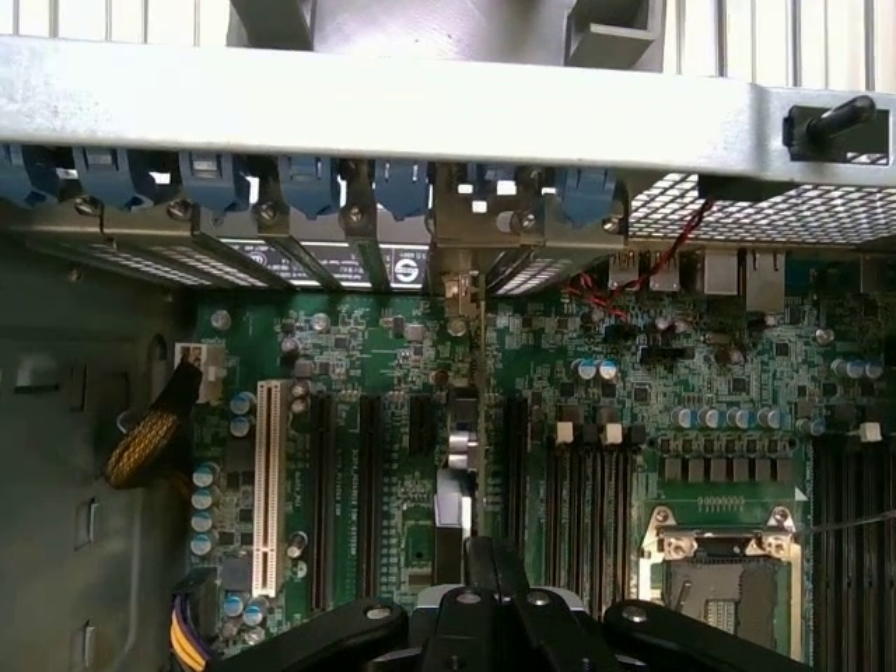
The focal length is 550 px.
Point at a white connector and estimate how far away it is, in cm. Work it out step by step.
Location: (269, 538)
Endpoints: (267, 595), (273, 381)
Size in pixels = √((273 - 267)² + (595 - 381)²) = 214 px
True size ≈ 8.6 cm
Distance = focal length · true size / size in pixels = 550 · 8.6 / 214 = 22.1 cm
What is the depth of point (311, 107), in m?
0.09
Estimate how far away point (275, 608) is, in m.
0.23
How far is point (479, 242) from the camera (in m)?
0.13
